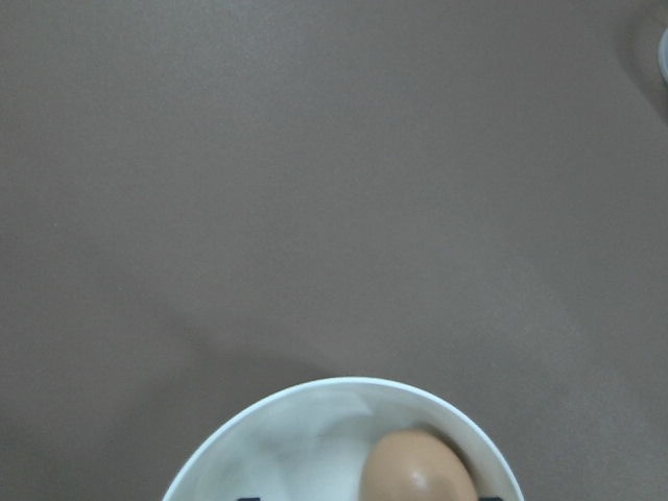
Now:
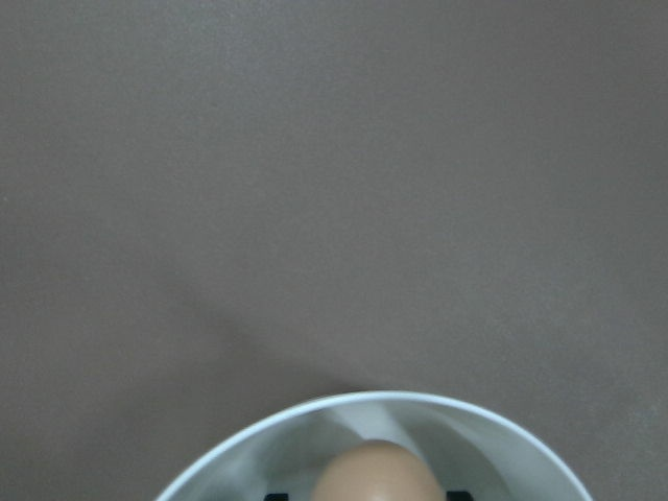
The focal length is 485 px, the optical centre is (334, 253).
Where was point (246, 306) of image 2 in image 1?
[248, 311]
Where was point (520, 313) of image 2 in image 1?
[473, 320]
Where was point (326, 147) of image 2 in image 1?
[315, 182]
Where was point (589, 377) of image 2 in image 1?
[529, 373]
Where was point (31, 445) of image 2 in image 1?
[76, 420]
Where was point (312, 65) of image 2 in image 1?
[304, 114]
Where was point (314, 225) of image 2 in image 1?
[304, 246]
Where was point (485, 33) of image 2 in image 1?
[450, 87]
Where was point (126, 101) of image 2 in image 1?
[153, 144]
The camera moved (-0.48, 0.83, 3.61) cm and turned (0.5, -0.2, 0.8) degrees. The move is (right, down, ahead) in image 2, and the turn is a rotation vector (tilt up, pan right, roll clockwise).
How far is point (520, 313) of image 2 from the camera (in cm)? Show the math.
Same point in image 1: (473, 320)
Lens distortion: small
Without the rotation = (473, 320) rotated by (-0.5, 0.2, -0.8) degrees = (476, 322)
Parallax in x = 476 - 520 = -44 px
Pixels from centre = 476 - 334 = 142 px
Depth = (focal length * move right - pixels from centre * move ahead) / parallax = (485 * (-0.48) - 142 * 3.61) / (-44) = (-232.8 - 512.62) / (-44) = -745.42 / (-44) = 16.9 cm
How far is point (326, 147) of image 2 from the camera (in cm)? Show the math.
Same point in image 1: (315, 182)
Lens distortion: small
Without the rotation = (315, 182) rotated by (-0.5, 0.2, -0.8) degrees = (316, 187)
Parallax in y = 187 - 147 = 40 px
Pixels from centre = 187 - 253 = -66 px
Depth = (focal length * move down - pixels from centre * move ahead) / parallax = (485 * 0.83 - (-66) * 3.61) / 40 = (402.55 - (-238.26)) / 40 = 640.81 / 40 = 16.0 cm
